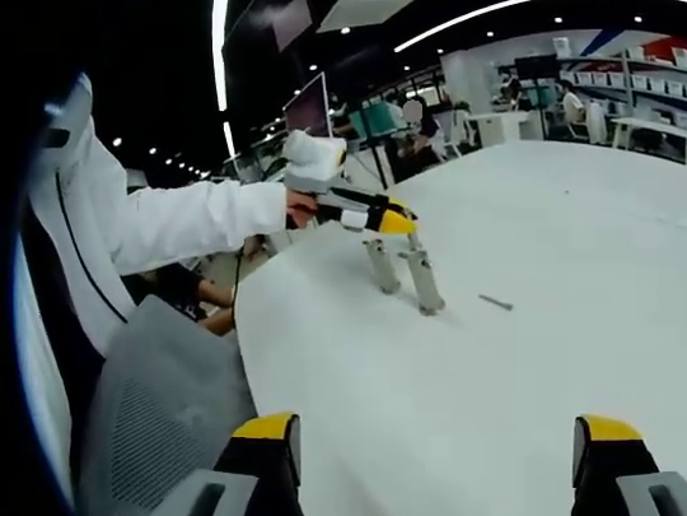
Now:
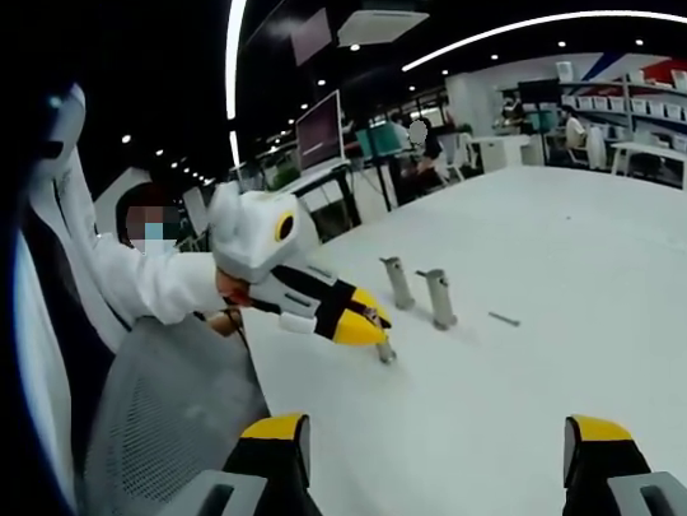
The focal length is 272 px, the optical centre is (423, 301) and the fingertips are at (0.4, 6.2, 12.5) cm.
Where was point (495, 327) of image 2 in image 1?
[486, 311]
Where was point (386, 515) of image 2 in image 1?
[383, 507]
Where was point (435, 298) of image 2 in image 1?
[419, 281]
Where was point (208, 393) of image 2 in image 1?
[197, 393]
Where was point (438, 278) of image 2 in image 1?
[420, 260]
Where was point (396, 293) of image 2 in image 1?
[380, 277]
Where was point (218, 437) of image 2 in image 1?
[207, 437]
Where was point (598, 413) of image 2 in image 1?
[606, 411]
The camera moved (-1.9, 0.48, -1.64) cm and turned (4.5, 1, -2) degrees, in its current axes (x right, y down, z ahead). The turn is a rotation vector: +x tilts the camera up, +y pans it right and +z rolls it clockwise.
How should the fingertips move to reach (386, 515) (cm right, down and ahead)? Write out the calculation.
In image 1: (383, 507)
Lens distortion: too large to triangulate
Estimated depth: about 14.6 cm
Right of the camera: about -2.6 cm
Down from the camera: about 15.0 cm
From the fingertips = (right, down, depth) - fingertips = (-2.6, 15.0, 14.6) - (0.4, 6.2, 12.5) = (-3.0, 8.8, 2.1) cm
Between the fingers? no
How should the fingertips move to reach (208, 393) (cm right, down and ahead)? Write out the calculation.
In image 1: (197, 393)
Lens distortion: too large to triangulate
Estimated depth: about 21.5 cm
Right of the camera: about -23.7 cm
Down from the camera: about 10.0 cm
From the fingertips = (right, down, depth) - fingertips = (-23.7, 10.0, 21.5) - (0.4, 6.2, 12.5) = (-24.1, 3.8, 9.0) cm
Between the fingers? no
